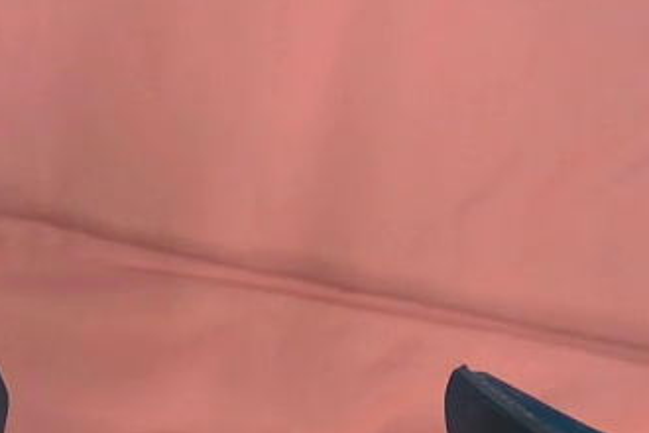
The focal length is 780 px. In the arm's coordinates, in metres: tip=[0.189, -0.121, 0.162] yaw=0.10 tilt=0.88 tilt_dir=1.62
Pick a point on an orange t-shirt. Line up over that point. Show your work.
Orange t-shirt: at (329, 115)
Going straight down, the gripper lands at: (205, 347)
Offset right in the image ≈ 0.048 m
Offset up in the image ≈ 0.089 m
Image right, in the arm's axes = (cos(yaw), sin(yaw)) = (cos(0.10), sin(0.10)) = (0.995, 0.100)
Image up, in the arm's axes = (-sin(yaw), cos(yaw)) = (-0.100, 0.995)
Move = offset right × image right + offset up × image up = 0.048 × (0.995, 0.100) + 0.089 × (-0.100, 0.995) = (0.039, 0.093) m
Target = tip + move = (0.189, -0.121) + (0.039, 0.093) = (0.228, -0.028) m
Length of the move = √(0.039² + 0.093²) = 0.101 m
Already lined up (within 0.02 m)? 0.101 ≥ 0.02, so no
